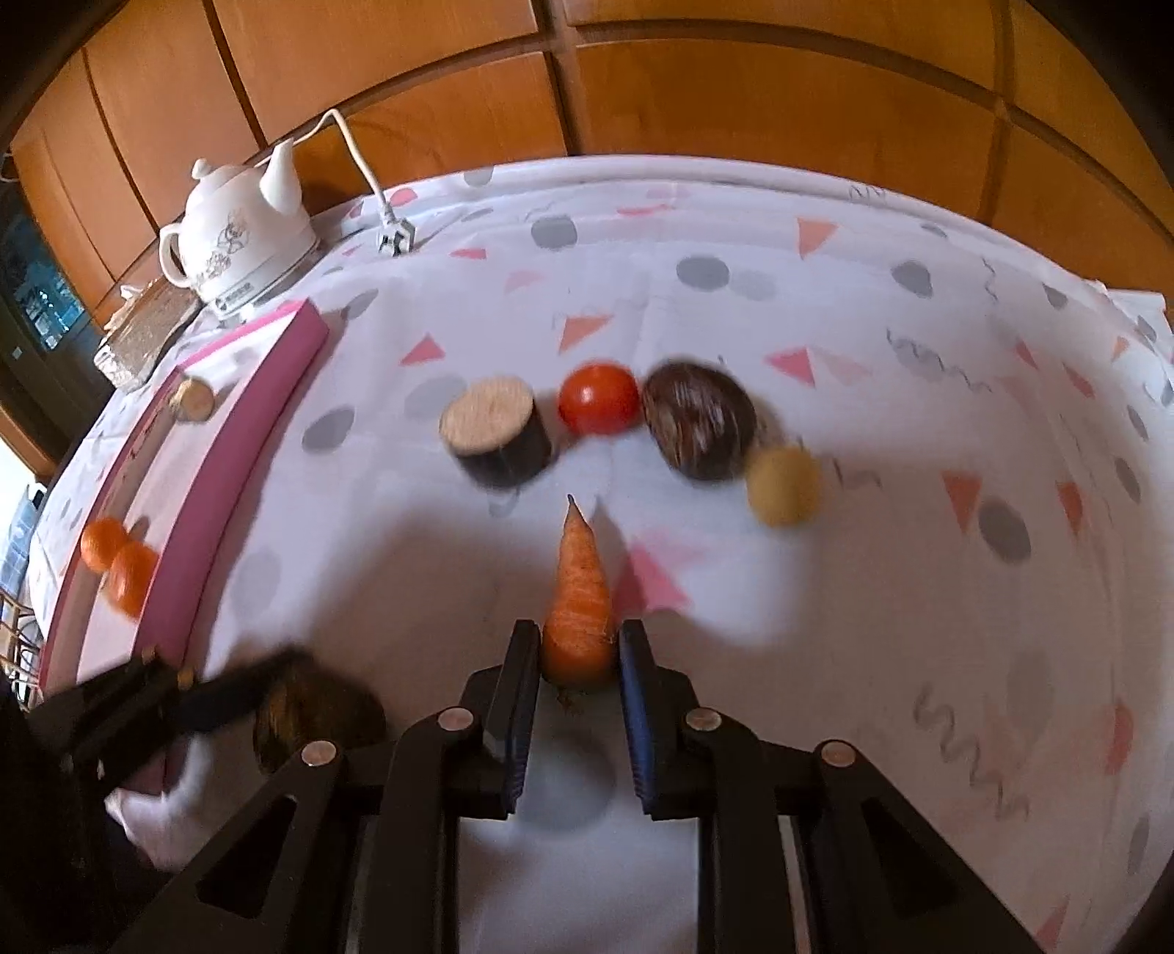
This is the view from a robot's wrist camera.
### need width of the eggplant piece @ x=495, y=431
About 3.2 centimetres.

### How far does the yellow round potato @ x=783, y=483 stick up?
It's 1.9 centimetres tall.

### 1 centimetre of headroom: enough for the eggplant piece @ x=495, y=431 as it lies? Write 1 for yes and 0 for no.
0

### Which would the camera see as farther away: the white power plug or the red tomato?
The white power plug is further away.

